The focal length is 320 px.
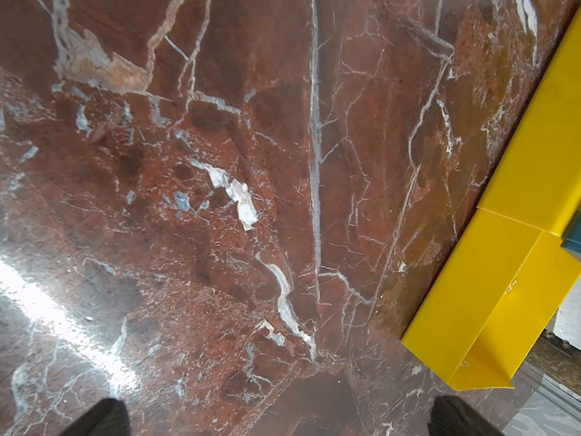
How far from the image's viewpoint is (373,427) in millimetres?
391

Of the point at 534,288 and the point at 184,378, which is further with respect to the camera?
the point at 534,288

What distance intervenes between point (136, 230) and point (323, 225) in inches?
4.99

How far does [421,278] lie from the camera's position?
1.090ft

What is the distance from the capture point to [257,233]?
0.674ft

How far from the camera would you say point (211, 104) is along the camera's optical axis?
0.539 feet

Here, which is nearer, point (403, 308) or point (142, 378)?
point (142, 378)

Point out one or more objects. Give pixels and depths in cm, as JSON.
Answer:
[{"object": "yellow drawer", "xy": [484, 305], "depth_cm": 30.0}]

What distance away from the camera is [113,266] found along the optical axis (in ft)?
0.53

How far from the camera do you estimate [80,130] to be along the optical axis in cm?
13.7

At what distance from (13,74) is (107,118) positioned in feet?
0.11

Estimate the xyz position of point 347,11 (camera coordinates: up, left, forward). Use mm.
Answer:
(111, -32, 190)

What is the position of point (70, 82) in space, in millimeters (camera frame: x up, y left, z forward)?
(53, 91, 131)

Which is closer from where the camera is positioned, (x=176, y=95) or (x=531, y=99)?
(x=176, y=95)

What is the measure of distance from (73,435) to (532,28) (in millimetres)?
396

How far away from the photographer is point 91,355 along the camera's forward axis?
17.0cm

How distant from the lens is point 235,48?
0.16 metres

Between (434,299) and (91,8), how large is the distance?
1.146ft
